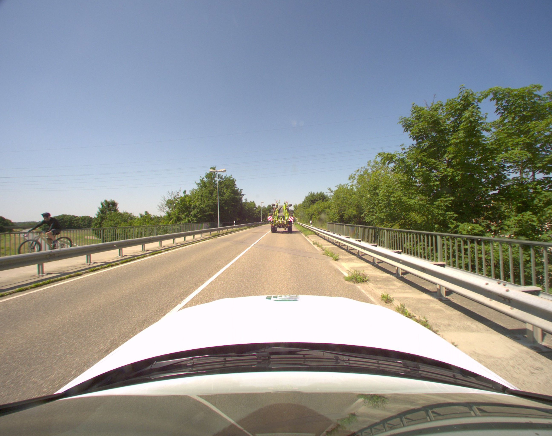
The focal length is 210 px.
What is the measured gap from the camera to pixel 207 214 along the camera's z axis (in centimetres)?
3088

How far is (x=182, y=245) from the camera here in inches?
452

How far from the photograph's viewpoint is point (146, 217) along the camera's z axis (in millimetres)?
36429

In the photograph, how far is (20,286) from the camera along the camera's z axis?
4.59 metres

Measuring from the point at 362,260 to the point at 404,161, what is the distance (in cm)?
343

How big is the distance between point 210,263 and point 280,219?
13.3m

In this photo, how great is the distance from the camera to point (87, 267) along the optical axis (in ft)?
21.2

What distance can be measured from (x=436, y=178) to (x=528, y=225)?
2863mm

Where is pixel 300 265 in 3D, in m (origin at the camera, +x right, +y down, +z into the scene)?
(0.66, 1.56, 6.71)

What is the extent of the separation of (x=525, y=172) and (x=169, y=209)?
31479 mm

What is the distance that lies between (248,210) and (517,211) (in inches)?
2254

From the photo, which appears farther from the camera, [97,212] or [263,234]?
[97,212]

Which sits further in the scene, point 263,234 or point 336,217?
point 263,234

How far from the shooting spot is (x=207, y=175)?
35.6 m

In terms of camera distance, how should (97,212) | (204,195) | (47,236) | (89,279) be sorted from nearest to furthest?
(89,279)
(47,236)
(204,195)
(97,212)

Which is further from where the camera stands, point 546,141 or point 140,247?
point 140,247

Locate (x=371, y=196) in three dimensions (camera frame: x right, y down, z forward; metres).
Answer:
(3.70, -0.80, 8.35)

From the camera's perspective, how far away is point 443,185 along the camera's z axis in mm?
7109

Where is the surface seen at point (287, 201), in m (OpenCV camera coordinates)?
(0.77, -1.46, 20.54)

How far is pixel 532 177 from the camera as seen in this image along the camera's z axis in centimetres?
589

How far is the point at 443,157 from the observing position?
6.20 m

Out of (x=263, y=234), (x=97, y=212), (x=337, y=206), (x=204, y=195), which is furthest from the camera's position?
(x=97, y=212)

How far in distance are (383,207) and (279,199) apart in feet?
45.2
